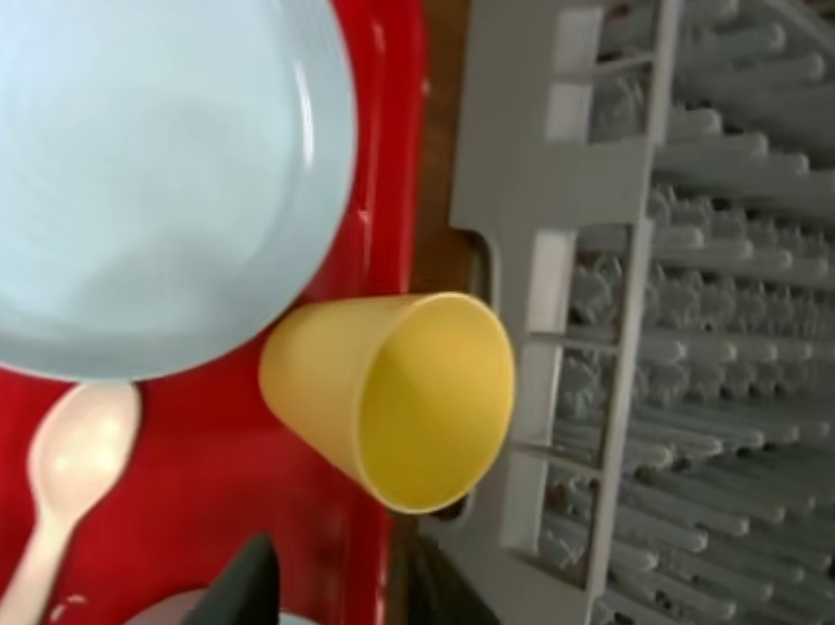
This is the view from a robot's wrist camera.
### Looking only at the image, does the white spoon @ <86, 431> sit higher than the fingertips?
yes

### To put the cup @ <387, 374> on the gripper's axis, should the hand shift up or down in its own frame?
down

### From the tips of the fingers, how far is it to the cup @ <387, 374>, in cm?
18.1 cm

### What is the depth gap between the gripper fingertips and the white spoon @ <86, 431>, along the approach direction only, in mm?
111 mm

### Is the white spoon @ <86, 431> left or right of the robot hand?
left

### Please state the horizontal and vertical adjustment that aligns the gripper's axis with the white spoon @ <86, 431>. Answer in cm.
9.1 cm to the left; 5.1 cm down

